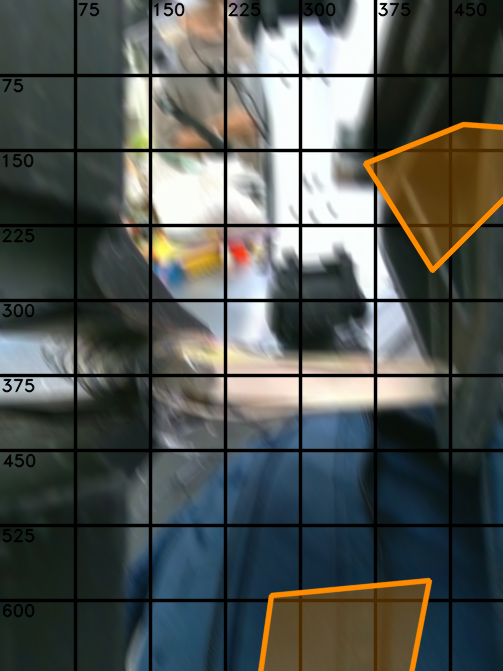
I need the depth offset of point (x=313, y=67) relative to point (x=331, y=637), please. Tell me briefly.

It's 26.9 cm deeper.

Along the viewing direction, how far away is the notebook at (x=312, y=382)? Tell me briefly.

Its depth is about 9.5 cm.

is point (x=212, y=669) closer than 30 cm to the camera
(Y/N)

Y

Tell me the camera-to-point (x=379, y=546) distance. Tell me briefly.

It's 15.7 cm away.

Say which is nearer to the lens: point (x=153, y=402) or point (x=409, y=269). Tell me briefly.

Pretty sure it's point (x=153, y=402).

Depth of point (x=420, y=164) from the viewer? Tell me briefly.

Depth: 12.4 cm.

